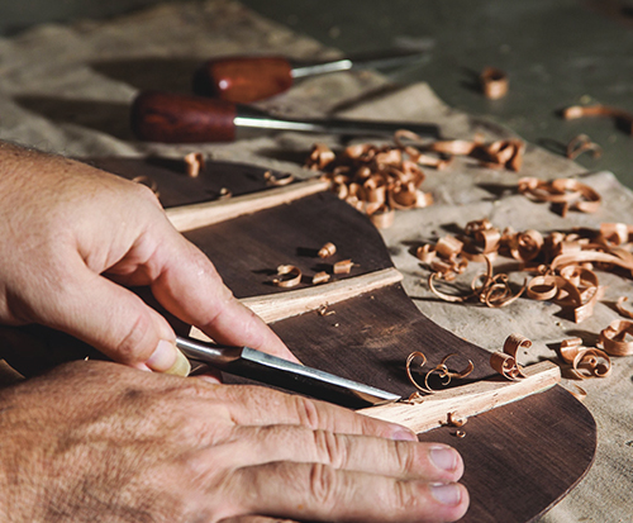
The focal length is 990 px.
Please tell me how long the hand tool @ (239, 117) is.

About 198 millimetres.

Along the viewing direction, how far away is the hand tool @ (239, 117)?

Its depth is about 643 millimetres.

